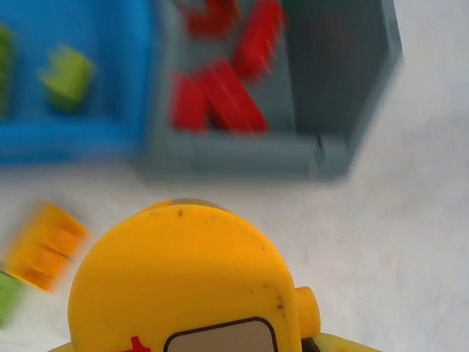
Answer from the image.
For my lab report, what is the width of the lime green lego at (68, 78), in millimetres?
About 28 millimetres across.
